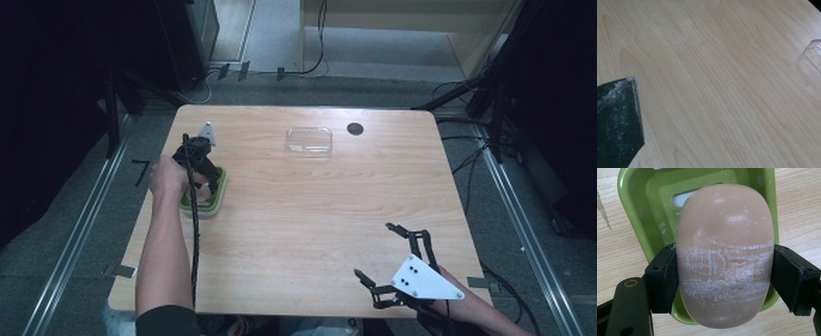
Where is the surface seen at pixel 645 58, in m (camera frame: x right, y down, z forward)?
(-0.065, -0.028, 0.321)

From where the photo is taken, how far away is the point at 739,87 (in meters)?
0.333

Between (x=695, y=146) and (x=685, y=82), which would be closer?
(x=695, y=146)

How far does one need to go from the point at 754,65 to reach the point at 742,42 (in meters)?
0.048

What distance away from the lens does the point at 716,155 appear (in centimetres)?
25.8

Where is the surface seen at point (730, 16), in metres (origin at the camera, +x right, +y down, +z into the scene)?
(0.035, -0.108, 0.450)

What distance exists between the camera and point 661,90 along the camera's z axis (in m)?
0.294

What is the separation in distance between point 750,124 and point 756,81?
7.3 cm

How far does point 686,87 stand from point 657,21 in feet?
0.372

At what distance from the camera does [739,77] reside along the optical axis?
13.68 inches

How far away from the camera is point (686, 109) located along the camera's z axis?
286 mm

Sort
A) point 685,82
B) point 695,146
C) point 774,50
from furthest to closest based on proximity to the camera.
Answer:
point 774,50, point 685,82, point 695,146

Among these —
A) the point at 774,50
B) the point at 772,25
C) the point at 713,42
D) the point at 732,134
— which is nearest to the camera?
the point at 732,134

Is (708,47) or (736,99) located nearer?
(736,99)

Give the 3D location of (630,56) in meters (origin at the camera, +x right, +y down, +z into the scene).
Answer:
(-0.079, -0.029, 0.315)

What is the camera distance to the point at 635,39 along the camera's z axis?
1.103 ft

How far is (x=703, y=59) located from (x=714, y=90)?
1.99 inches

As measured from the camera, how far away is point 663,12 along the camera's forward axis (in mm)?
394

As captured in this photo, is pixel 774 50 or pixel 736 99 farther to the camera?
pixel 774 50

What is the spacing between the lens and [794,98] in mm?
353

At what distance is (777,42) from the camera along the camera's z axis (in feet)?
1.446

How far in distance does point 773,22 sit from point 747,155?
11.53 inches

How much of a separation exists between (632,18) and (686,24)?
6.7 centimetres
